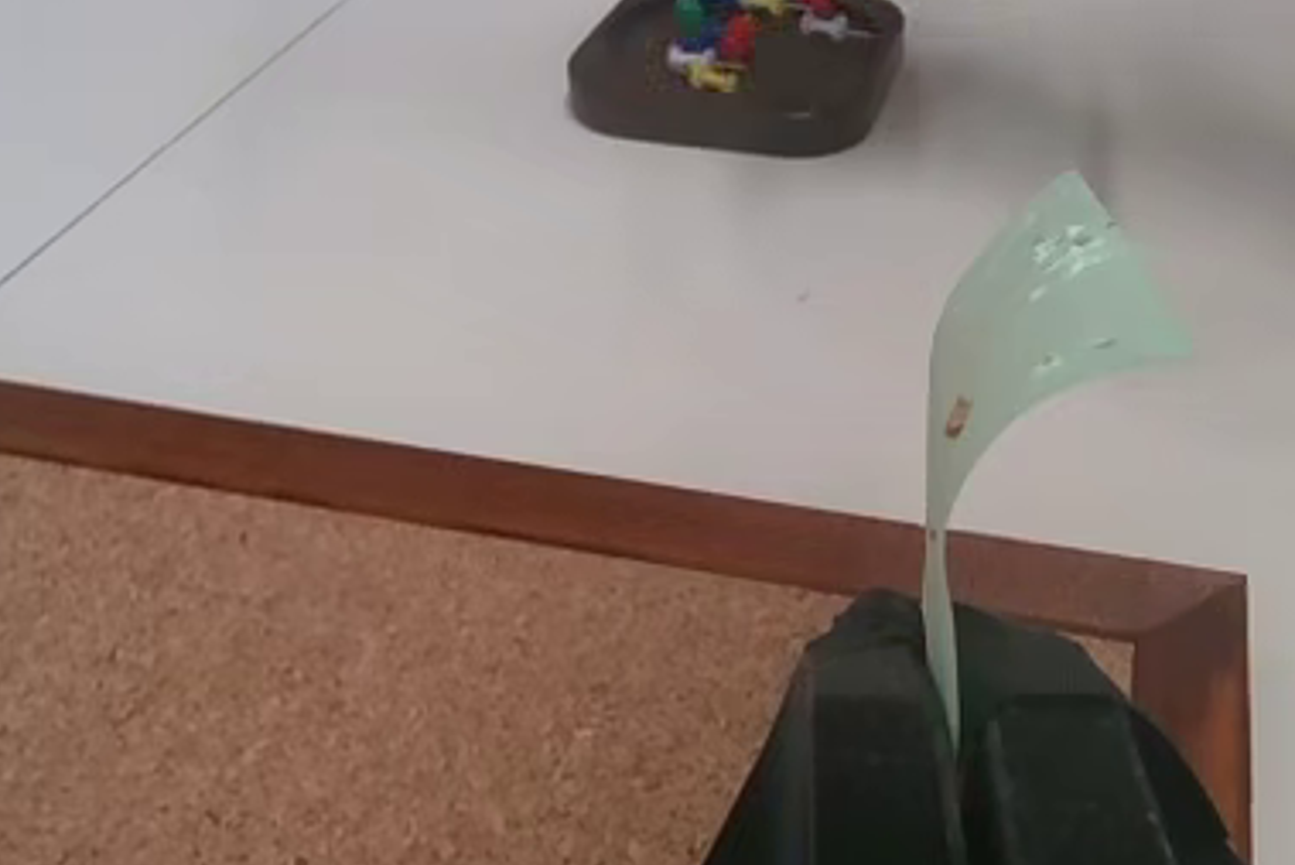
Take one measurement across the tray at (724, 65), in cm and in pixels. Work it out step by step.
True size ≈ 9.4 cm
Endpoints: (572, 55), (896, 77)
Size in pixels = sqrt((896 - 572)^2 + (77 - 55)^2) = 325 px
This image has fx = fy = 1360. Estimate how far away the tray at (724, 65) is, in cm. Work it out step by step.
Distance from the camera = focal length * true size / size in pixels = 1360 * 9.4 / 325 = 39.3 cm
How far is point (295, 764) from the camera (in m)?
0.200
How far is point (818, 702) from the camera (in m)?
0.074
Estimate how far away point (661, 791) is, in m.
0.198
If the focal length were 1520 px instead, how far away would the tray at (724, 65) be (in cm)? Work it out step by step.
Distance from the camera = focal length * true size / size in pixels = 1520 * 9.4 / 325 = 44.0 cm
